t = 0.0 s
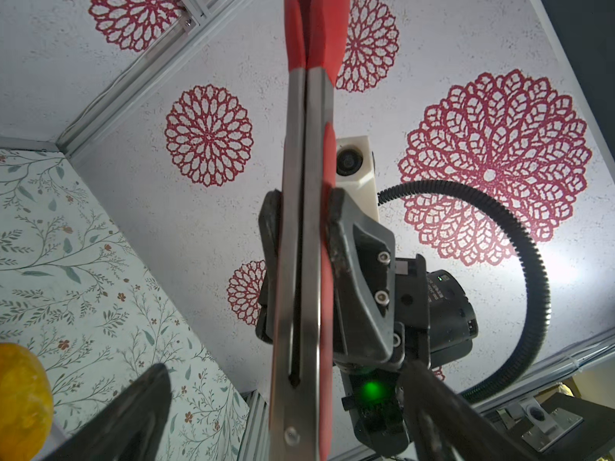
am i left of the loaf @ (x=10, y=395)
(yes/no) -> no
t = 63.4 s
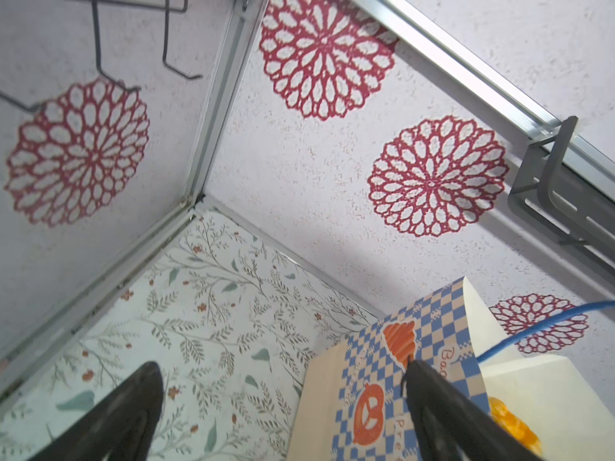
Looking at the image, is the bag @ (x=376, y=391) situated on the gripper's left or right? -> right
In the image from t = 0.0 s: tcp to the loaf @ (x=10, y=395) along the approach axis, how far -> 10.9cm
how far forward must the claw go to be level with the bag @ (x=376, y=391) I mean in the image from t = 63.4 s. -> 10.8cm
